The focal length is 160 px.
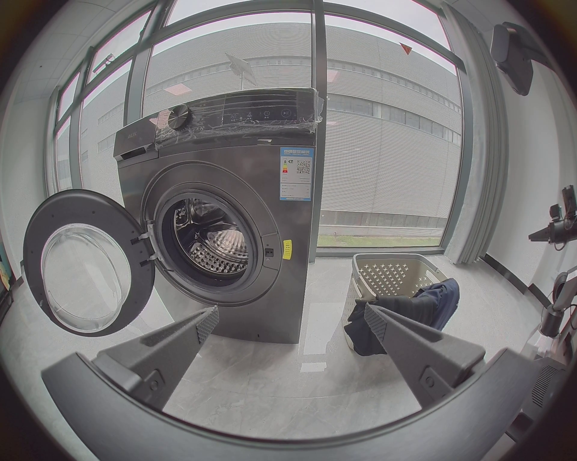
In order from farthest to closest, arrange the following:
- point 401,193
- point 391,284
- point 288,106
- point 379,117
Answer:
1. point 401,193
2. point 379,117
3. point 391,284
4. point 288,106

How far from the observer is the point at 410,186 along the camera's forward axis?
3.461 feet

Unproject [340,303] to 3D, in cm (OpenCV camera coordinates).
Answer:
(29.0, 40.2, 78.4)

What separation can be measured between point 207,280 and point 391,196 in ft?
4.358

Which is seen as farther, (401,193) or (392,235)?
(392,235)

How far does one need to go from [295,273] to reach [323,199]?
0.820 meters

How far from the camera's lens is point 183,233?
1.950ft

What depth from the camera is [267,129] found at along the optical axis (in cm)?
26.7

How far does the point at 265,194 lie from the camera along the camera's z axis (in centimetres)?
32.6

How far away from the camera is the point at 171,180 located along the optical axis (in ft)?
1.058

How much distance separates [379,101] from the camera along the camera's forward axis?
0.811 m

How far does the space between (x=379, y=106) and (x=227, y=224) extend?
4.157 feet

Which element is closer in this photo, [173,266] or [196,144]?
[196,144]

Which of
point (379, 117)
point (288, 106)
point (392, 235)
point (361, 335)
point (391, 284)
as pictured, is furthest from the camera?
point (392, 235)

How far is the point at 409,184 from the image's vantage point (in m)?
1.048

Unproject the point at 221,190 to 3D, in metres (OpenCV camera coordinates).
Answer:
(-0.151, -0.091, 0.330)

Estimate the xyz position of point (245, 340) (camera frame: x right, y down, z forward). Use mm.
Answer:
(-185, 478, 579)

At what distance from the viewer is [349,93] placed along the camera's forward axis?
2.638ft

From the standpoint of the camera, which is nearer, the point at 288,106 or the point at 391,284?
the point at 288,106

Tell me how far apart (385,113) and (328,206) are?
0.830 meters

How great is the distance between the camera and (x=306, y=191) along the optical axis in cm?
32.1

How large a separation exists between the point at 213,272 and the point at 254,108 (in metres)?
0.510

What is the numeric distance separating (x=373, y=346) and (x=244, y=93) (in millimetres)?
743
